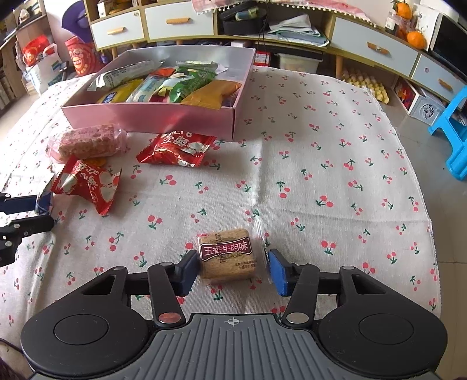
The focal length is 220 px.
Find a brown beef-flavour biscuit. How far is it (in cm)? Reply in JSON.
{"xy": [227, 257], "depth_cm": 14.2}
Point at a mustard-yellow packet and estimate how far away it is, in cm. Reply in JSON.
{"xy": [210, 96], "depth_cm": 20.0}
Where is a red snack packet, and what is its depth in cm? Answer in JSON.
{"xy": [180, 148], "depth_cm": 19.2}
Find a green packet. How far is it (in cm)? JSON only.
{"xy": [198, 78], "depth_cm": 23.4}
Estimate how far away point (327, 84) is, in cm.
30.9
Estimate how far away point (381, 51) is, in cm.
65.9
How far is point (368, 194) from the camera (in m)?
0.192
